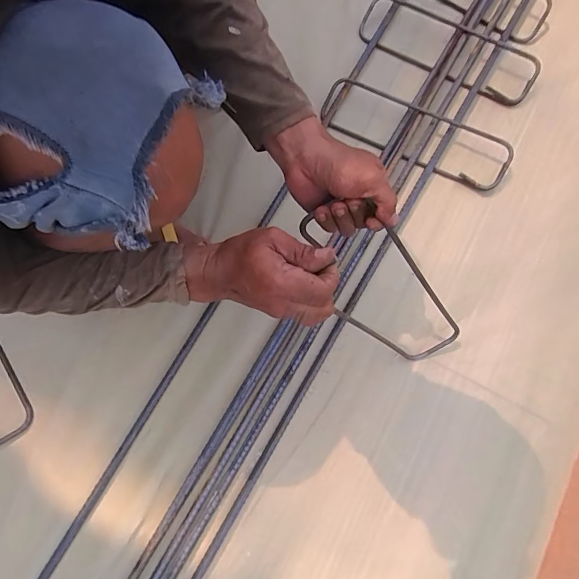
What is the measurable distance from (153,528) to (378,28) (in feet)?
2.816

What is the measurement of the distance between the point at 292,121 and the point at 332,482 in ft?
1.510

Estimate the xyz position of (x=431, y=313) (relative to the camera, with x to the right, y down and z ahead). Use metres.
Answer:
(0.209, 0.036, 0.589)

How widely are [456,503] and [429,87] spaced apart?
2.100 feet

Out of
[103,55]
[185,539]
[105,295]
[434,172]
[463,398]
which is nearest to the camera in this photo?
[103,55]

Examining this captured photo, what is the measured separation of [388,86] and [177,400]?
0.615 meters

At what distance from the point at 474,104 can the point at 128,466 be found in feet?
2.547

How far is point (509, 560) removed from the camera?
53.5 centimetres

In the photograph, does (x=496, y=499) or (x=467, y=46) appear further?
(x=467, y=46)

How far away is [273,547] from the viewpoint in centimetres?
52.9

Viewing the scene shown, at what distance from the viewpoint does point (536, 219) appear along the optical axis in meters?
0.637

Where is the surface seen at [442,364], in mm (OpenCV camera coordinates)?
(223, 109, 587)

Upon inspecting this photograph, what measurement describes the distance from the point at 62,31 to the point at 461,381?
23.17 inches

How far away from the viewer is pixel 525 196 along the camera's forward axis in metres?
0.641

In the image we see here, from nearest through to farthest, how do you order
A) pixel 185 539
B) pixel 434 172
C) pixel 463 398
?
1. pixel 185 539
2. pixel 463 398
3. pixel 434 172

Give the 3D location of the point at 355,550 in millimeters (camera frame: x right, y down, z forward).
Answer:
(86, 343, 532)

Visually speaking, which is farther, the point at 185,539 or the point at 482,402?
the point at 482,402

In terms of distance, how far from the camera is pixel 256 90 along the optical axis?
347mm

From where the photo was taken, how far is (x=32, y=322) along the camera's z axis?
1.890 feet

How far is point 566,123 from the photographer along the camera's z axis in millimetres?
690

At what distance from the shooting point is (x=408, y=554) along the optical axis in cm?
52.6

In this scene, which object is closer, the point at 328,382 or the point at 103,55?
the point at 103,55

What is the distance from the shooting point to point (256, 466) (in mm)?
542
